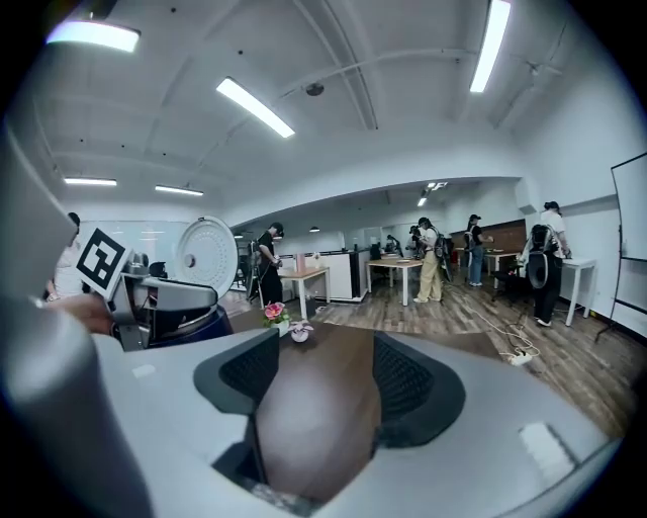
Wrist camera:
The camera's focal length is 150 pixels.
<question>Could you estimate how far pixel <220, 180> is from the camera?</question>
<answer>Maybe 153.5 in.</answer>
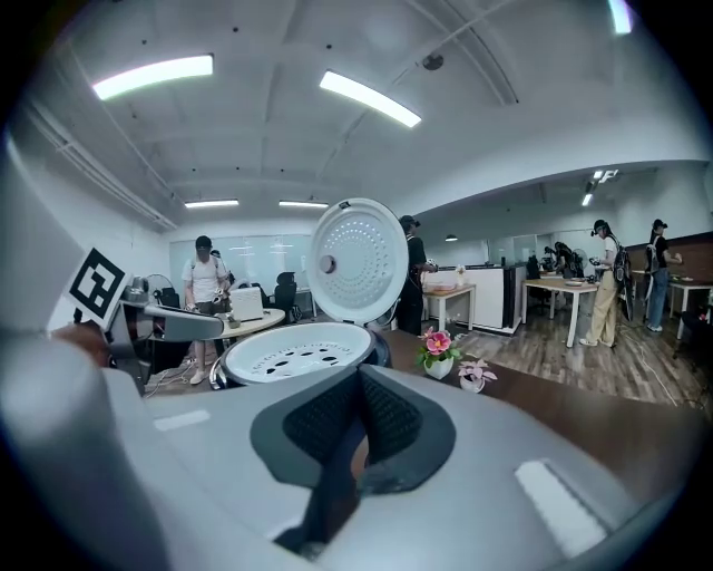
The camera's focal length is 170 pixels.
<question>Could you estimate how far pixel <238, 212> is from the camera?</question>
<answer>Maybe 159.7 in.</answer>
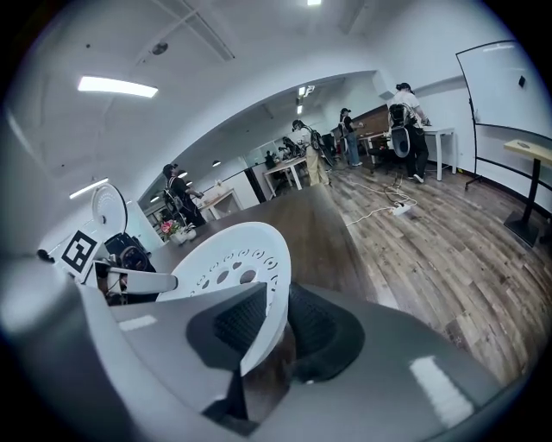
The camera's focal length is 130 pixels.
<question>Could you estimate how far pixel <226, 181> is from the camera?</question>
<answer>Maybe 110.2 in.</answer>
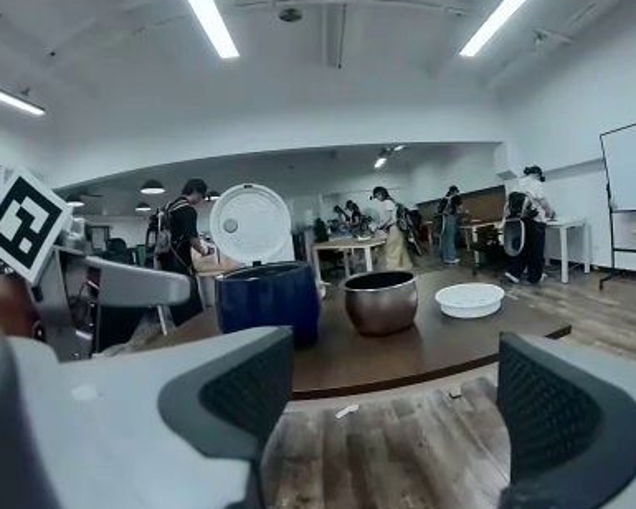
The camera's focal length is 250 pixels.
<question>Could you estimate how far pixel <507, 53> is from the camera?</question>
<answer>Maybe 81.8 in.</answer>
